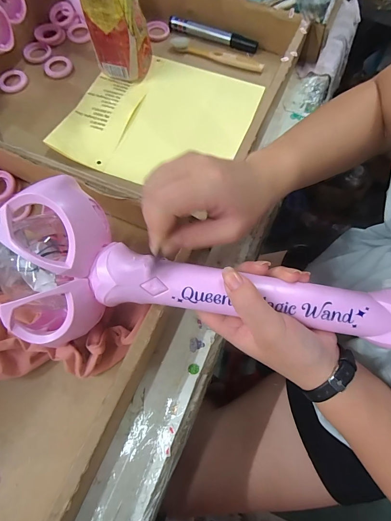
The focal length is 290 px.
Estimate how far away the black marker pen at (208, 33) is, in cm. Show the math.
Opposite edges: (168, 23), (257, 48)
True size across the view ~ 13.7 cm
Size in the image = sqrt((257 - 168)**2 + (48 - 23)**2) = 92 px
Depth = focal length * true size / size in the image = 290 * 13.7 / 92 = 43.2 cm
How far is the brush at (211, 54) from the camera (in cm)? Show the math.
Opposite edges: (169, 42), (264, 67)
True size across the view ~ 14.2 cm
Size in the image = sqrt((264 - 169)**2 + (67 - 42)**2) = 98 px
Depth = focal length * true size / size in the image = 290 * 14.2 / 98 = 42.0 cm
